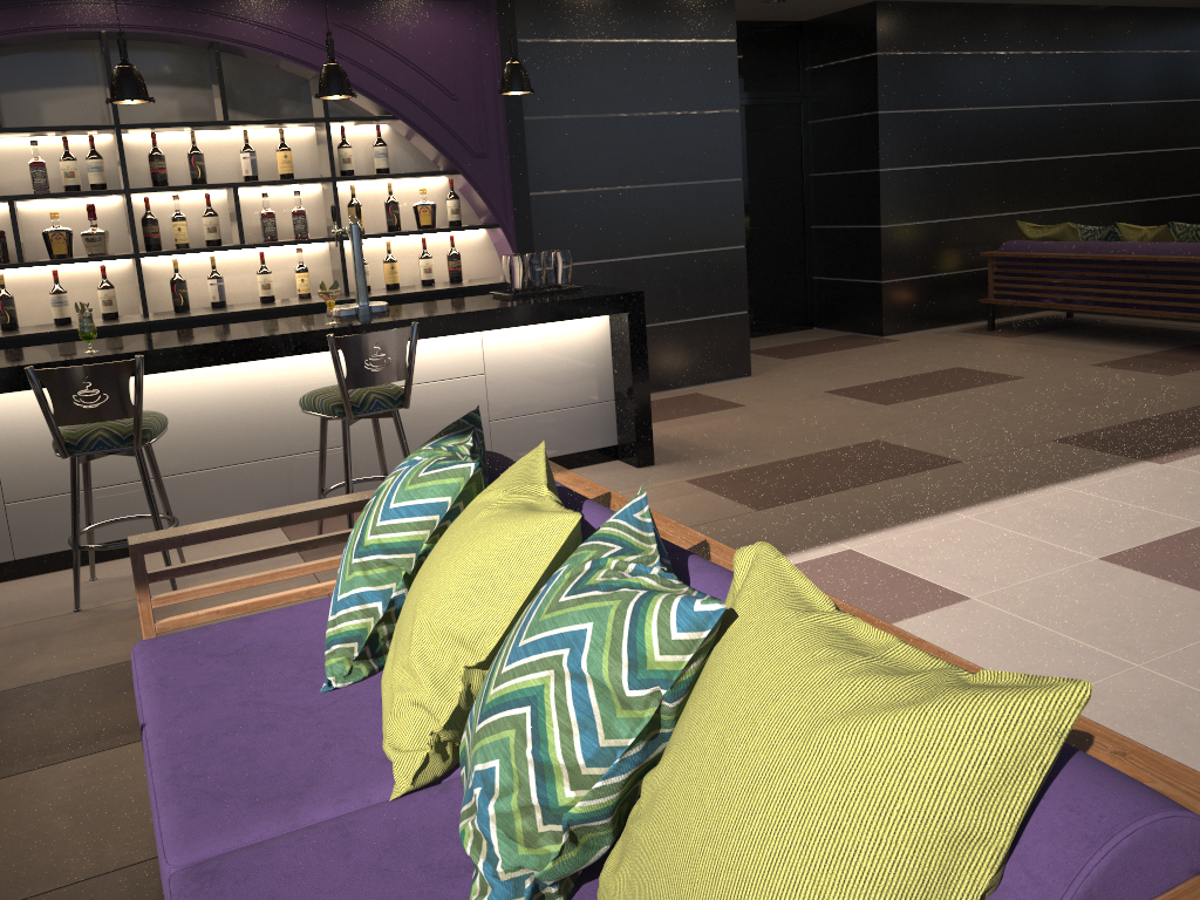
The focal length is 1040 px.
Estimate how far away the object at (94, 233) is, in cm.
558.7
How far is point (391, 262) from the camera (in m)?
6.281
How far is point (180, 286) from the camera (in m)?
5.757
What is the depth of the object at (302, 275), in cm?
615.7
